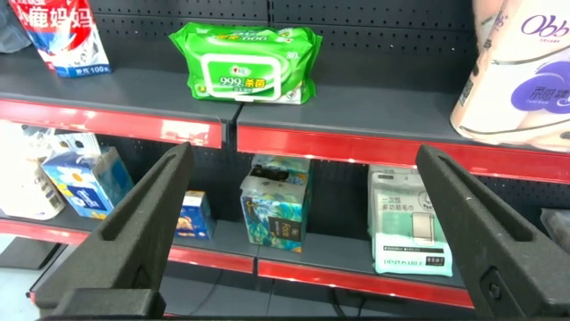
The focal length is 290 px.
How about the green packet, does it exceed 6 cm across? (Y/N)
Y.

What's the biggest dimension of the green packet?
About 18.3 cm.

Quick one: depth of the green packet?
About 41.2 cm.

